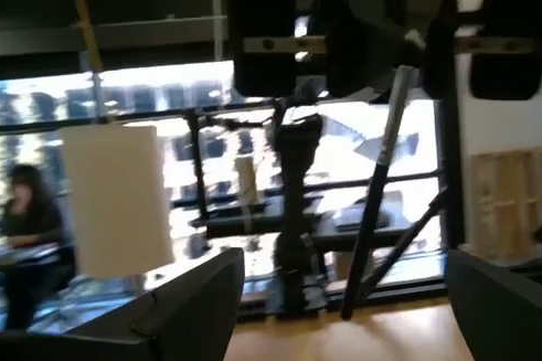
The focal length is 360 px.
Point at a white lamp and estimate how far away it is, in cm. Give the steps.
Location: (117, 199)
Endpoints: (108, 124), (128, 276)
Apparent span = √((128 − 108)² + (276 − 124)²) = 153 px
True span ≈ 24.8 cm
Depth = focal length × true span ÷ apparent span = 360 × 24.8 ÷ 153 = 58.4 cm
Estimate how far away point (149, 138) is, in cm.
58.2
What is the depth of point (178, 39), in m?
3.021
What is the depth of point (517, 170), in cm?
338.4
